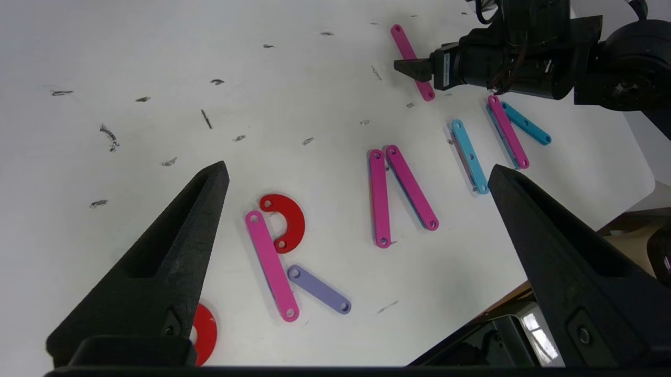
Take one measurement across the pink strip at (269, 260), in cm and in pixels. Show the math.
Real span ~ 13.0 cm
Endpoints: (251, 211), (292, 321)
Span in pixels = sqrt((292 - 251)**2 + (321 - 211)**2) = 117 px
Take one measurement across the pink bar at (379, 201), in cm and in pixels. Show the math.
Real span ~ 13.1 cm
Endpoints: (375, 149), (383, 248)
Span in pixels = sqrt((383 - 375)**2 + (248 - 149)**2) = 99 px
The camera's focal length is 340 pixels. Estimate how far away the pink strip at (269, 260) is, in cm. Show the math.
Distance = focal length * real span / span in pixels = 340 * 13.0 / 117 = 37.8 cm
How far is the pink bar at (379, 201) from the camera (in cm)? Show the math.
Distance = focal length * real span / span in pixels = 340 * 13.1 / 99 = 45.0 cm
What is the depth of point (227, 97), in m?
0.413
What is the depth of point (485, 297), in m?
0.477
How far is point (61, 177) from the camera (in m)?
0.339
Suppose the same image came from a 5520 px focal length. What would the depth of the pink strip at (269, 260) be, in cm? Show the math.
Distance = focal length * real span / span in pixels = 5520 * 13.0 / 117 = 613.3 cm
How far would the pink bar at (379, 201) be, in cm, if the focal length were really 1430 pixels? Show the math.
Distance = focal length * real span / span in pixels = 1430 * 13.1 / 99 = 189.2 cm
